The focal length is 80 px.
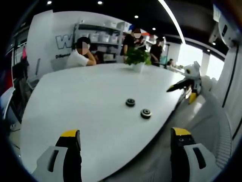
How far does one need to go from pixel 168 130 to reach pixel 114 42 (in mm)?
2637

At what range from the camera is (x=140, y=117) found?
11.58 inches

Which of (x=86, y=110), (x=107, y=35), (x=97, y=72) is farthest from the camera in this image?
(x=107, y=35)

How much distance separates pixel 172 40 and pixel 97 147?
19.200ft

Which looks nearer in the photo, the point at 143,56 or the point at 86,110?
the point at 86,110

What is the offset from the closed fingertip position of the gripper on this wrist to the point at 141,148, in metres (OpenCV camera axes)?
(0.047, 0.097, 0.065)

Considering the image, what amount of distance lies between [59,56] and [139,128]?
274.8 cm

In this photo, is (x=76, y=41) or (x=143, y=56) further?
(x=76, y=41)

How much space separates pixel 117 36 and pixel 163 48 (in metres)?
1.506

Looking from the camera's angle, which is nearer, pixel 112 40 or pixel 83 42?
pixel 83 42

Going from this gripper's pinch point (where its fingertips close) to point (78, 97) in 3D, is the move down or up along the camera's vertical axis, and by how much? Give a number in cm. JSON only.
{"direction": "up", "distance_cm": 3.7}

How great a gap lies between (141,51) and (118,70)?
0.353m

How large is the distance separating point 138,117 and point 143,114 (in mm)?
24

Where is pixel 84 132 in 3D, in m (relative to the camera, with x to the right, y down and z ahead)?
(-0.121, 0.120, 0.204)

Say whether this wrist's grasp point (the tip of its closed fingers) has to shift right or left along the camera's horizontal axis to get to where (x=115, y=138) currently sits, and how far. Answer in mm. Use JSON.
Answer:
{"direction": "left", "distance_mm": 27}

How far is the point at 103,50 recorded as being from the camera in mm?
2497

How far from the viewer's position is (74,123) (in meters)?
0.221

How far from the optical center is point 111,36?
2.007 m

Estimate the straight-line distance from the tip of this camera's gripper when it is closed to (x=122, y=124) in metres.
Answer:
0.148

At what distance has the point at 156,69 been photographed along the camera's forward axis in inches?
56.10

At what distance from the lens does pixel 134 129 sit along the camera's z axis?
243 millimetres

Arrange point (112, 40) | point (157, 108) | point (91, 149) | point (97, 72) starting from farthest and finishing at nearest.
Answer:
point (112, 40) > point (97, 72) > point (157, 108) > point (91, 149)

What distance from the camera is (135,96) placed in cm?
42.5

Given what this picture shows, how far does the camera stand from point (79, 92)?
15.69 inches

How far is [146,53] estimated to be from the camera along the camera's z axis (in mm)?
847

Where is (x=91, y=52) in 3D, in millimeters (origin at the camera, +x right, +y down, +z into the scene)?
(-713, -911, 1554)

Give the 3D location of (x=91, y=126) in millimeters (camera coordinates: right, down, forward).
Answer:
(-102, 108, 230)
